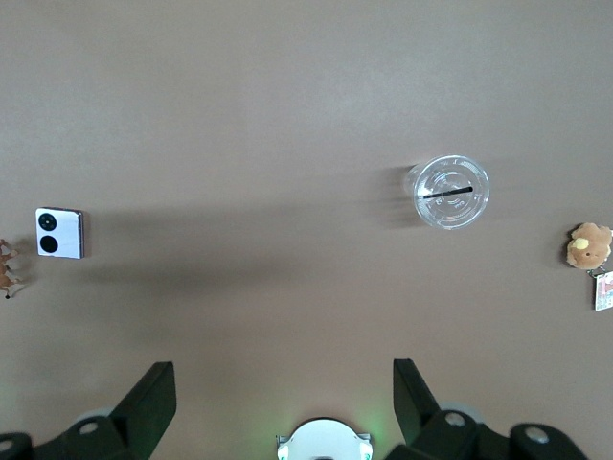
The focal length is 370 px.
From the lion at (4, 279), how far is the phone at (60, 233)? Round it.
~14 cm.
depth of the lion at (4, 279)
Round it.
~65 cm.
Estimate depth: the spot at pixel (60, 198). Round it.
~64 cm.
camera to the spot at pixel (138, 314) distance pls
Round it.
~69 cm.
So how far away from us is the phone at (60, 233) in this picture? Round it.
~64 cm.
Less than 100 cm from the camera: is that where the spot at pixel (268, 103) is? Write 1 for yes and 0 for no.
1
